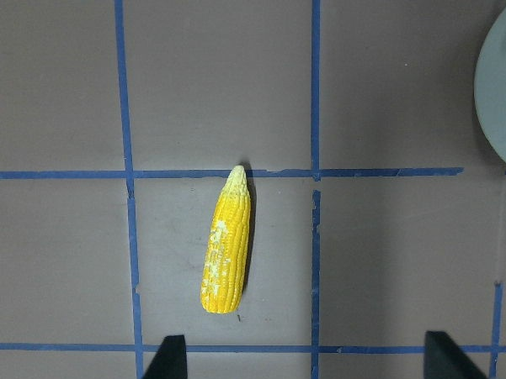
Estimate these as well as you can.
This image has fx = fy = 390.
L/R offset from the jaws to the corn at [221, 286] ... left: 7.5 cm
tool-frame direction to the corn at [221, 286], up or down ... down
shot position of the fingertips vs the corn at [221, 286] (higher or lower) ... lower
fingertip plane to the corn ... 30.4 cm
